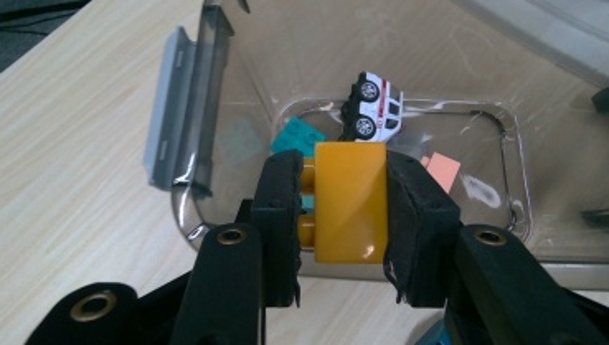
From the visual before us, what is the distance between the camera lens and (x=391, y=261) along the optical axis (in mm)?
91

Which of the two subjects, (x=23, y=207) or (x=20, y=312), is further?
(x=23, y=207)

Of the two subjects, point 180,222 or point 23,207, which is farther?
point 23,207

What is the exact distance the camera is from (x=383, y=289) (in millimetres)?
259

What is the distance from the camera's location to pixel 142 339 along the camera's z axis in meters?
0.064

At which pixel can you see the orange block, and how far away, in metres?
(352,202), 0.096 metres

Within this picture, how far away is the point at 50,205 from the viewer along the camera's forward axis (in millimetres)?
298

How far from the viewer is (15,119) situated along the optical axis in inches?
12.83

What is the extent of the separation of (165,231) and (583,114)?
0.348 meters

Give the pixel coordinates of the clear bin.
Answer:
(207,89)

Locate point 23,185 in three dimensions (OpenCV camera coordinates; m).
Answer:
(-0.239, 0.011, 0.305)

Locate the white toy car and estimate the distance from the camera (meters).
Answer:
(373, 108), 0.249 meters

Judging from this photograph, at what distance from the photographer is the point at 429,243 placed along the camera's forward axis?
77mm

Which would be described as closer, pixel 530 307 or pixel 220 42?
pixel 530 307

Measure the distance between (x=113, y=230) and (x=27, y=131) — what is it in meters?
0.132

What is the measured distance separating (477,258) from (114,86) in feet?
1.136

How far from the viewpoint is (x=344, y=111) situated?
285mm

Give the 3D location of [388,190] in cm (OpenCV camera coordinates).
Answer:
(2.3, 0.5, 9.6)

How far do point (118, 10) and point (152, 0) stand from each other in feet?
0.118

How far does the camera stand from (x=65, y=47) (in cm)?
34.6
